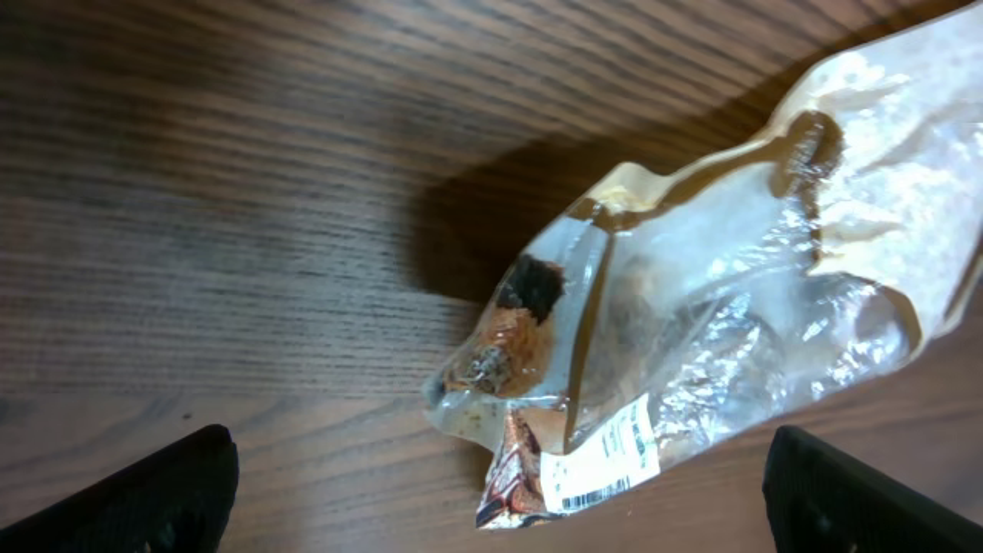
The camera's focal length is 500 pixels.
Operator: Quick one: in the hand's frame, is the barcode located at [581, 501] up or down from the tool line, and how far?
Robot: The gripper's vertical error to the barcode located at [581, 501], expressed in its own frame, is 50 millimeters down.
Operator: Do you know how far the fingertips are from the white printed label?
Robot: The fingertips are 62 millimeters from the white printed label.
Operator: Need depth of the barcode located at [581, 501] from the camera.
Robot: 144 millimeters, roughly.
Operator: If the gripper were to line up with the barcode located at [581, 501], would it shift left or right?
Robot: Right for the barcode located at [581, 501].
